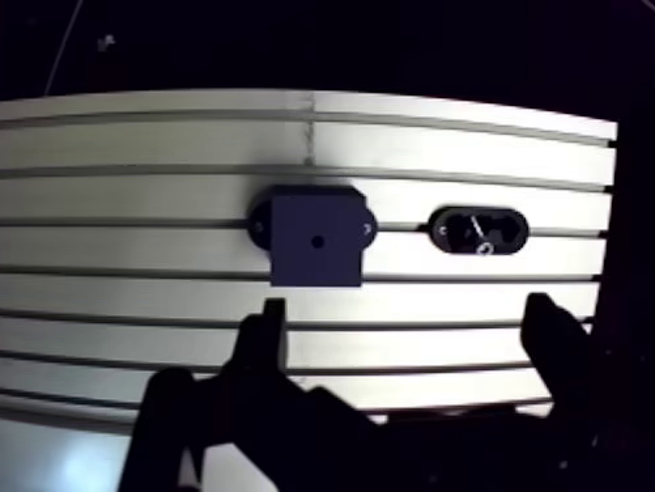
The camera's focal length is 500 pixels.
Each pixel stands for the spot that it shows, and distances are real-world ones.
how far between the point at x=15, y=432 and the point at x=269, y=92
Answer in a sentence. The distance of the point at x=15, y=432 from the point at x=269, y=92 is about 47.8 cm.
How far away does the holder at x=476, y=232 sit from the point where this was shot? Answer in a sentence. The distance from the camera to the holder at x=476, y=232 is 44.6 cm.
Determine whether the point at x=407, y=334 or the block at x=317, y=236 is closer to the camera. Answer in a sentence. Out of the point at x=407, y=334 and the block at x=317, y=236, closest to the camera is the block at x=317, y=236.
What distance separates the point at x=369, y=382 from the camera? Answer in a sentence. The estimated depth of the point at x=369, y=382 from the camera is 50.8 cm.
